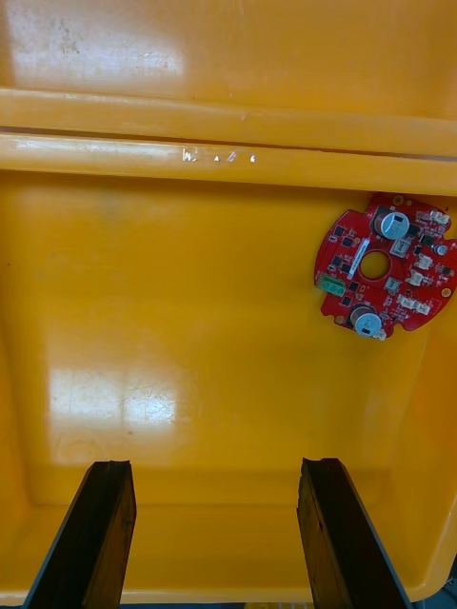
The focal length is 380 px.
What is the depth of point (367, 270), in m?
0.25
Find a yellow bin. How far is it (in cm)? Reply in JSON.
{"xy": [164, 219], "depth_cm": 23.3}
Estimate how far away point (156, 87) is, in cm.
20.9
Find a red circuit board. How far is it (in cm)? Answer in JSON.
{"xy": [338, 250], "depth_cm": 24.1}
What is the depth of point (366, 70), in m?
0.21
